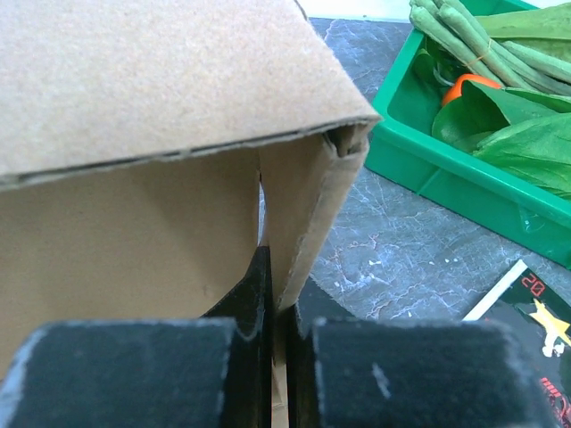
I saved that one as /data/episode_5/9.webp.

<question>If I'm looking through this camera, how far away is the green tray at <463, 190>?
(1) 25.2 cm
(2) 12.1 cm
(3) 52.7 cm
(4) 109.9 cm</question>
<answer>(1)</answer>
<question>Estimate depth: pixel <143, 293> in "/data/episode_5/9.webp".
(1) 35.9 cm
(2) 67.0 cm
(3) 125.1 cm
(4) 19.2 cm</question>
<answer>(4)</answer>
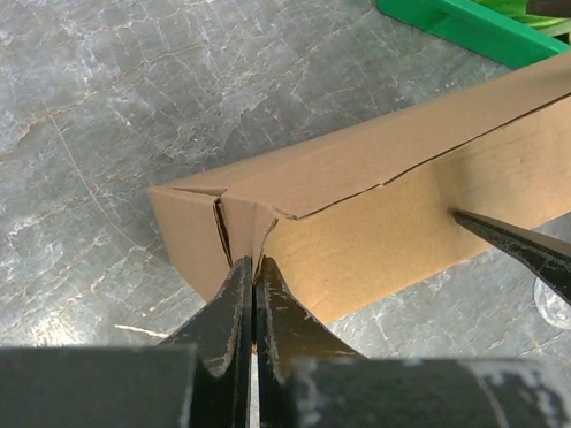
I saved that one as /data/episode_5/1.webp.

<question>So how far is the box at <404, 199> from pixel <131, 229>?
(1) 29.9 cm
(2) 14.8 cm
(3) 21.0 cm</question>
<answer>(3)</answer>
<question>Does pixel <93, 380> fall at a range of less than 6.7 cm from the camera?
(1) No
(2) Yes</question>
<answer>(2)</answer>
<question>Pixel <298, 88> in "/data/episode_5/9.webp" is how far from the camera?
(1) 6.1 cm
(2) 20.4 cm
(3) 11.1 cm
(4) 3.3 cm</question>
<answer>(1)</answer>
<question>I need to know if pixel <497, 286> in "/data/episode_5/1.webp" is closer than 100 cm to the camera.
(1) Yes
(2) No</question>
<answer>(1)</answer>
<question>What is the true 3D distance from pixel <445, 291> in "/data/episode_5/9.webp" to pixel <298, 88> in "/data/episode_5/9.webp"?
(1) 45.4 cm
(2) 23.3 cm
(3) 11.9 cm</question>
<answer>(2)</answer>
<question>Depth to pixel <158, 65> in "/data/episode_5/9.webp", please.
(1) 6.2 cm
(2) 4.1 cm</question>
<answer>(1)</answer>
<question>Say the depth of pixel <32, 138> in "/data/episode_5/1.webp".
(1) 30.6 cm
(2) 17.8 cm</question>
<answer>(1)</answer>
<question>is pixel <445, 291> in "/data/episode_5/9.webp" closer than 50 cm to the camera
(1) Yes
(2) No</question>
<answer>(1)</answer>
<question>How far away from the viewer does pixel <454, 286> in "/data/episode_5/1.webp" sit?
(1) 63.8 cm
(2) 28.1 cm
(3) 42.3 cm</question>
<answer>(3)</answer>
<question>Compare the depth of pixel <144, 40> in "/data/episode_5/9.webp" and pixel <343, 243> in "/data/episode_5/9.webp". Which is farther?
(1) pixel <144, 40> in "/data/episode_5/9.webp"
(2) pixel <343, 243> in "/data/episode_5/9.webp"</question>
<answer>(2)</answer>
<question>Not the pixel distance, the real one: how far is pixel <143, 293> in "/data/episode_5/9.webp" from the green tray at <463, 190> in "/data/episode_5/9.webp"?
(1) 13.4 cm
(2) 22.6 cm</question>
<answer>(2)</answer>
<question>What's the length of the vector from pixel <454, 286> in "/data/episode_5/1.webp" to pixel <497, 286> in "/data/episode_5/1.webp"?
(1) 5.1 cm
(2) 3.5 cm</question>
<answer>(1)</answer>
